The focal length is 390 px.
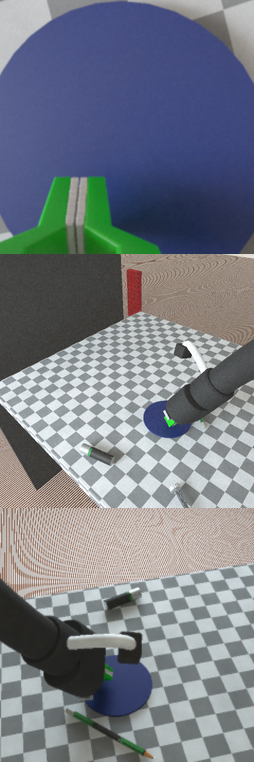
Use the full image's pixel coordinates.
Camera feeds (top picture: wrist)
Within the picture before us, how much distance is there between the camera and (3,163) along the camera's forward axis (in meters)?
0.145

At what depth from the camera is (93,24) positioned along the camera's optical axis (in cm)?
13.0

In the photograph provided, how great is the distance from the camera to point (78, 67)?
0.435 feet

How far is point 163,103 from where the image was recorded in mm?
126

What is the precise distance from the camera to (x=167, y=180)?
0.128 m

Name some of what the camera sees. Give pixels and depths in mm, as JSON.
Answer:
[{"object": "coaster", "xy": [134, 130], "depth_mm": 129}]

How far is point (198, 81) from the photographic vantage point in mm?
122

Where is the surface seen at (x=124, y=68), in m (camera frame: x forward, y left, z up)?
(0.128, 0.001, 0.019)

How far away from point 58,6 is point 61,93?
0.100 feet

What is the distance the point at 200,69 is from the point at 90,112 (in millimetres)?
39

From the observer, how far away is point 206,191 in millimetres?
124

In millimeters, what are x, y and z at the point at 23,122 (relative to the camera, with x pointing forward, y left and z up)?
(141, 37, 2)

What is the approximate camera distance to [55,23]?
0.134 m
